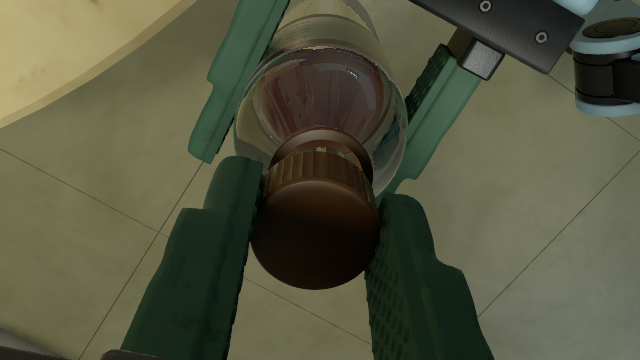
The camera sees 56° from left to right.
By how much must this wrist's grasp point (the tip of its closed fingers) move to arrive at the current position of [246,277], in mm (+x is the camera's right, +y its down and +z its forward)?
(-164, 212, 1196)

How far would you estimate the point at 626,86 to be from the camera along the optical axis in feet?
2.066

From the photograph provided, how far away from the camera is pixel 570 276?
1344 mm

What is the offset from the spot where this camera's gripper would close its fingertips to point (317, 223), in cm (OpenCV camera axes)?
(0.1, 0.2, -1.4)

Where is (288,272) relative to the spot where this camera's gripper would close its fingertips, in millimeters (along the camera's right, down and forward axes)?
(-6, 15, -9)

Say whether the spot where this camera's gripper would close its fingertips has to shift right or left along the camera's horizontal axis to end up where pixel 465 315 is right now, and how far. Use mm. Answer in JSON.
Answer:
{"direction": "right", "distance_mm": 28}

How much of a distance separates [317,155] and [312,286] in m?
0.032

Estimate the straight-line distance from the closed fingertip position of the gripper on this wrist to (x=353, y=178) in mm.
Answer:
18

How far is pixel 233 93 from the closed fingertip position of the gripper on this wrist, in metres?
0.072

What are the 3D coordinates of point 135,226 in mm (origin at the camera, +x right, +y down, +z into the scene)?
(-398, 100, 1291)

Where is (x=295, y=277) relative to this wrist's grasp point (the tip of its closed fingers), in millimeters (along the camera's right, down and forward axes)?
(-5, 16, -8)

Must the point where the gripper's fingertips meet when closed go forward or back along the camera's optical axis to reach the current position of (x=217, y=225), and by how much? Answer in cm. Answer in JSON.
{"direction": "back", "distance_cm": 3.9}

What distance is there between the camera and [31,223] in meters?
1.289

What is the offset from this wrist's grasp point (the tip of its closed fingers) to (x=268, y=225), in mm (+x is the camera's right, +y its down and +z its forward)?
(-11, 3, -14)

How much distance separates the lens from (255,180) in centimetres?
13.6

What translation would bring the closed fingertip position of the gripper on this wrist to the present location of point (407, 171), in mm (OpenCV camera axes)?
(33, -11, 67)

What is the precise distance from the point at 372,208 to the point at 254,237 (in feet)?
0.093

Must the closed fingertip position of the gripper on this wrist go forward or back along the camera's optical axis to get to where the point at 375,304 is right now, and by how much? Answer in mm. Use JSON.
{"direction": "back", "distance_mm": 23}

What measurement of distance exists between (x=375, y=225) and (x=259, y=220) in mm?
27

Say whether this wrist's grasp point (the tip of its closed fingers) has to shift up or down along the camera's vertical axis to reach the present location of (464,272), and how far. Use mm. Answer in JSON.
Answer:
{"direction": "down", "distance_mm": 199}
